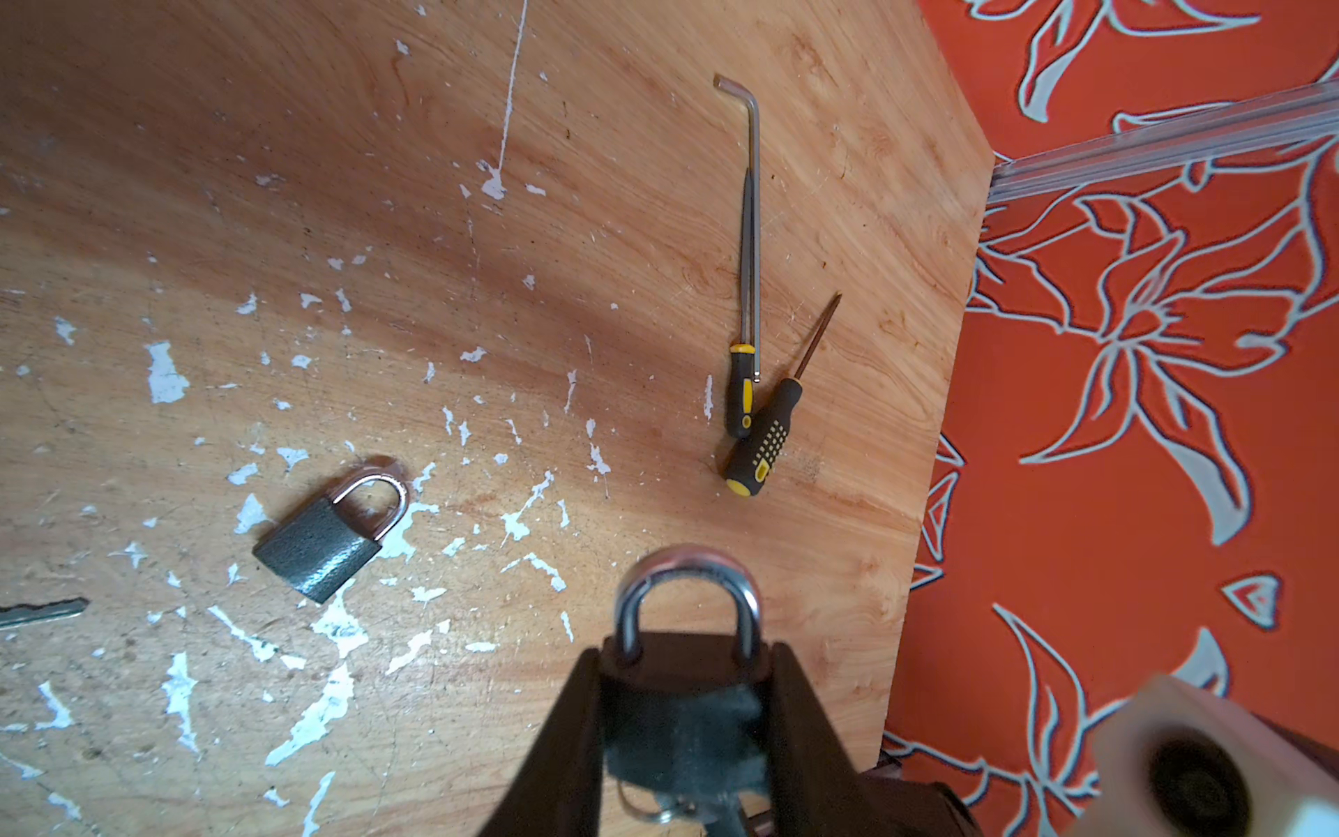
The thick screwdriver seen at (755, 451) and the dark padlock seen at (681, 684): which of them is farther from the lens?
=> That's the thick screwdriver.
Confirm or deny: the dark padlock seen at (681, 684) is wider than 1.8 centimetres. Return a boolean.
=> true
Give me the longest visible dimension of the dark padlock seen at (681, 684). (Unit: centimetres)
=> Roughly 4.3 centimetres.
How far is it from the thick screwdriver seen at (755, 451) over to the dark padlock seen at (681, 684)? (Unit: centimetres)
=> ~24.9 centimetres
